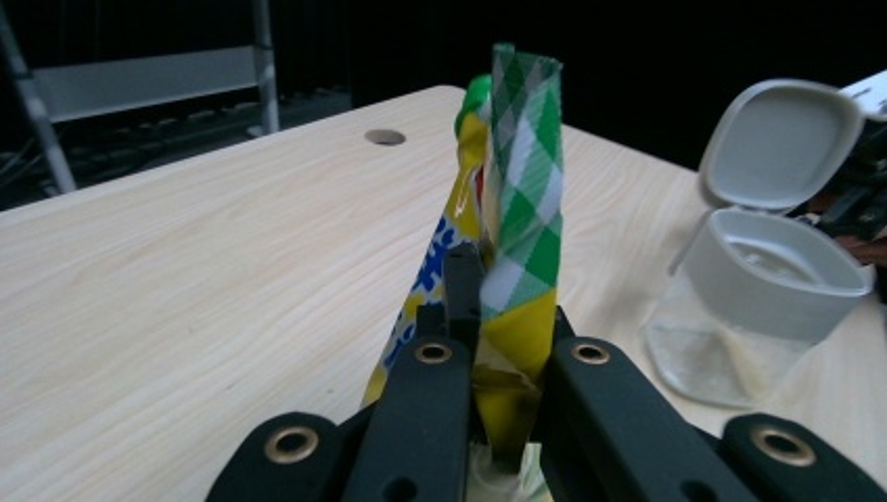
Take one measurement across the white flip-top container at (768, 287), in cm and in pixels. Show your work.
Real span ≈ 19.6 cm
Edge pixels: (727, 401), (832, 88)
Apparent span = √((832 - 727)² + (401 - 88)²) = 330 px
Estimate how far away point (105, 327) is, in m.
0.27
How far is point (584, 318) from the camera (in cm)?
34.0
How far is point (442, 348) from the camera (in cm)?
7.4
